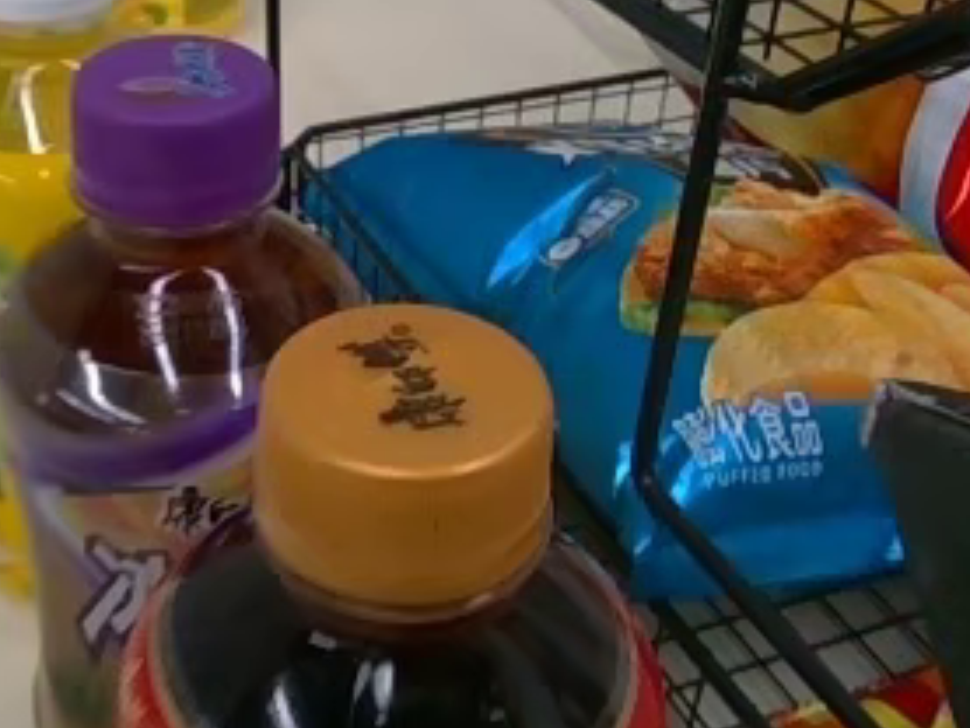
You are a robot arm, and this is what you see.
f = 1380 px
Which would a vertical shutter slit moving right-to-left across the frame expose last, the purple-capped bottle located at (145, 327) or the gold cap located at (400, 484)?
Answer: the purple-capped bottle
After a 180-degree roll of the camera about its lens axis, is the purple-capped bottle located at (145, 327) pictured to the right or left of the gold cap located at (400, 484)?
Answer: right
